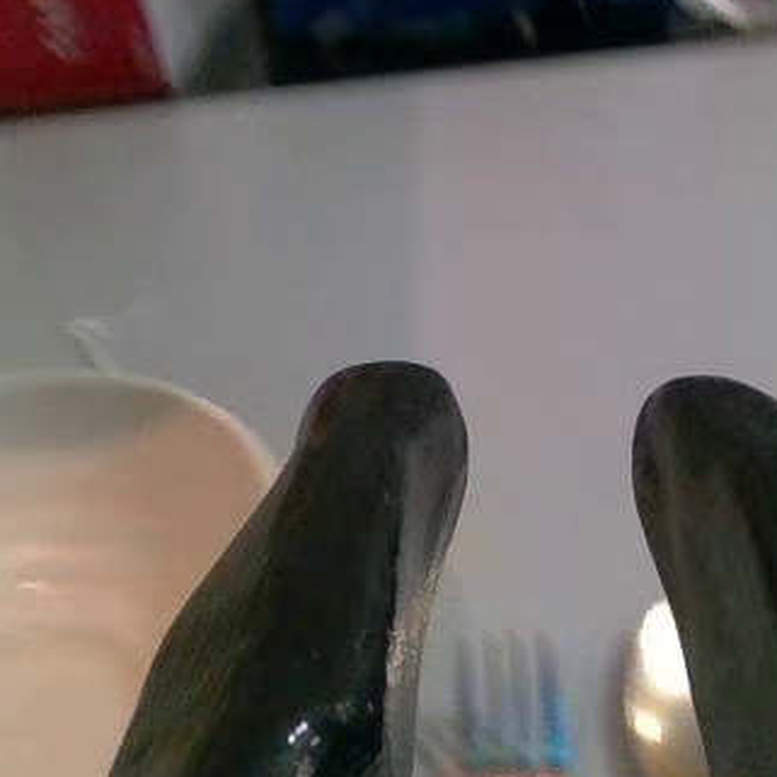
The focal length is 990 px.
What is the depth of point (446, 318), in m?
0.400
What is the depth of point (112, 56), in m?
0.655
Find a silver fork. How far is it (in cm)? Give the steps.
Position in the image: (514, 754)
Edges: (448, 770), (573, 766)
Span in the image = √((573 - 448)² + (770 - 766)²) = 125 px
True span ≈ 3.0 cm
Distance from the camera = focal length × true span / span in the image = 990 × 3.0 / 125 = 23.8 cm
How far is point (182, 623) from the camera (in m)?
0.066
